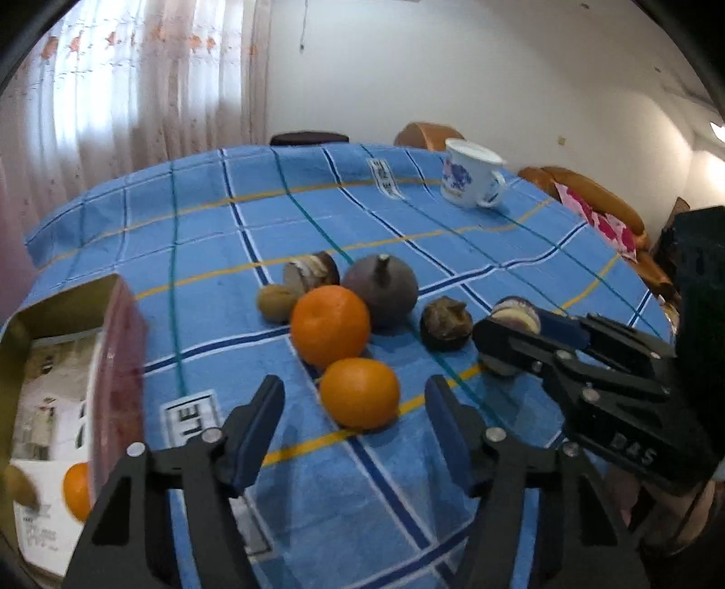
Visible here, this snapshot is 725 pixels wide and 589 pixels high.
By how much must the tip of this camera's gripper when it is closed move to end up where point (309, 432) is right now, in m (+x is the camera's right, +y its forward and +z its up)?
(-0.023, 0.000, -0.027)

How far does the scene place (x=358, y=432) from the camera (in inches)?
5.21

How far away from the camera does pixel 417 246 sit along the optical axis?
0.274 meters

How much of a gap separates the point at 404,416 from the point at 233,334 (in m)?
0.118

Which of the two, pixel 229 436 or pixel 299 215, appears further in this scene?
pixel 299 215

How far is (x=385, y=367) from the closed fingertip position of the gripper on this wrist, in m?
0.017

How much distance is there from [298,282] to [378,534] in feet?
0.504

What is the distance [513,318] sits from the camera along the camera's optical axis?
12.3cm

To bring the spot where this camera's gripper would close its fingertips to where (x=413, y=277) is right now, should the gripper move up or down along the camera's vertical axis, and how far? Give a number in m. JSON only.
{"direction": "up", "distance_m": 0.056}

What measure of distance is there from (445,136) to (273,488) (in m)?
1.572

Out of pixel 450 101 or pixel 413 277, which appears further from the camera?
pixel 450 101

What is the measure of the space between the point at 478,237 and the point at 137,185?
469 mm

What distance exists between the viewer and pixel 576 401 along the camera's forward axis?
0.228ft

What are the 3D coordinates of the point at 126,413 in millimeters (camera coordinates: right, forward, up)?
(-117, 99, -53)

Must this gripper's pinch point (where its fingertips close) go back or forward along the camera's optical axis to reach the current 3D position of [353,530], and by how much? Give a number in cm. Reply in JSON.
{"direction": "back", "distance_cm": 3.6}

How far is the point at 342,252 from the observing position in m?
0.253

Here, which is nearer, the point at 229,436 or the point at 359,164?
the point at 229,436

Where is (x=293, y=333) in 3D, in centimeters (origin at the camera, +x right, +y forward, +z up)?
(-3.4, 15.0, -1.3)

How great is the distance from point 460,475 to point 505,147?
2.867m

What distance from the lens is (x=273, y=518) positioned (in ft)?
0.309

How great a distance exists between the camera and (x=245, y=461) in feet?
0.225

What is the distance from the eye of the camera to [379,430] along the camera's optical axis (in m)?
0.134

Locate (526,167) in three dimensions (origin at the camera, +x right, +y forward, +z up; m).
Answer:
(1.693, 2.079, 1.406)

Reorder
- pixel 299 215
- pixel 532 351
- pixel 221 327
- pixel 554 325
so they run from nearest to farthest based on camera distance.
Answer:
1. pixel 532 351
2. pixel 554 325
3. pixel 221 327
4. pixel 299 215

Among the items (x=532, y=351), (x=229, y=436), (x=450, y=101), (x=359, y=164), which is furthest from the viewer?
(x=450, y=101)

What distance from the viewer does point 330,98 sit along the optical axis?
1.872 m
